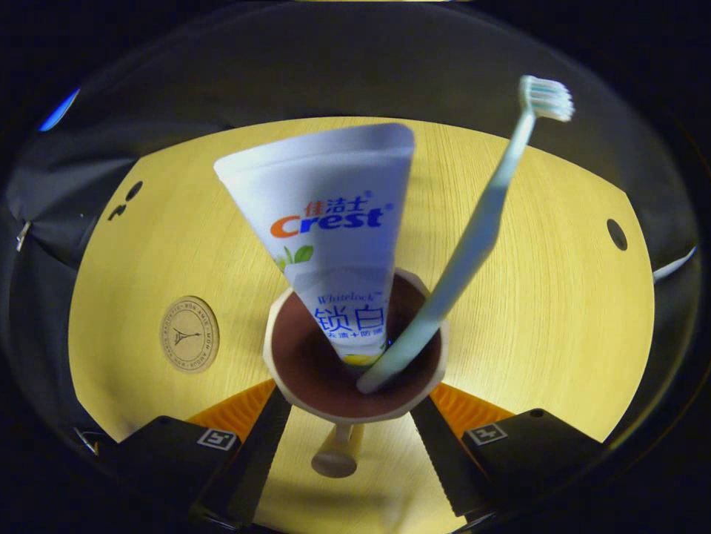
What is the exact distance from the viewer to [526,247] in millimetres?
197

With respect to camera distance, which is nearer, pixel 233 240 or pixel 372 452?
pixel 372 452

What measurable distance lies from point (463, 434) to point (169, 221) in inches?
15.16

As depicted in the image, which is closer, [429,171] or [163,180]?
[429,171]

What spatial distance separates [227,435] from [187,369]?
0.18m

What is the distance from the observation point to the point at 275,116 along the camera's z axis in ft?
0.90

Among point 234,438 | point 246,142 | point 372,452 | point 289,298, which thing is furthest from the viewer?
point 246,142

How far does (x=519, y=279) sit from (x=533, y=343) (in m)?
0.07

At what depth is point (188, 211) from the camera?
0.25m

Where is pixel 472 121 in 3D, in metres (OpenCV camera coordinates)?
(0.157, -0.218, 0.230)

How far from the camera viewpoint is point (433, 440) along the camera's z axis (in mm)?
77

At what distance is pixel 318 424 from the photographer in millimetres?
158

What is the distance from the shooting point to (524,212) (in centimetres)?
21.0

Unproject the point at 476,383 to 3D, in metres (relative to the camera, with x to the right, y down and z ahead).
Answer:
(0.103, 0.108, 0.160)

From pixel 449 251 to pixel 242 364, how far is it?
0.22 meters

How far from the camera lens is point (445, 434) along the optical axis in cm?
6.9

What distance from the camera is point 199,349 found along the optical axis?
0.19 metres
